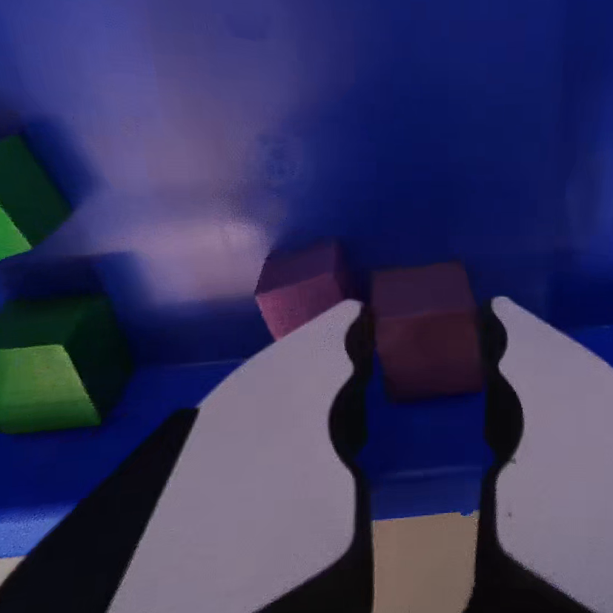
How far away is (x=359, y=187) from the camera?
0.492 ft

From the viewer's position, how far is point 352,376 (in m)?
0.100

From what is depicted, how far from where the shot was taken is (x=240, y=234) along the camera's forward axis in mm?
162

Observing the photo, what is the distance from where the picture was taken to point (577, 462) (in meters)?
0.076

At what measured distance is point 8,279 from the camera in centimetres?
17.5

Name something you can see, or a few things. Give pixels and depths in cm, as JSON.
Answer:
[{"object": "purple cube", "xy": [425, 332], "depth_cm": 13.7}]

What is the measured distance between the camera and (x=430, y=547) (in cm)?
21.7

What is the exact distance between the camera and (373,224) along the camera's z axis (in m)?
0.154

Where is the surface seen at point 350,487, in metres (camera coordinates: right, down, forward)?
(0.007, 0.024, 0.079)

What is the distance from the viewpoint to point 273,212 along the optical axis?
0.157 metres
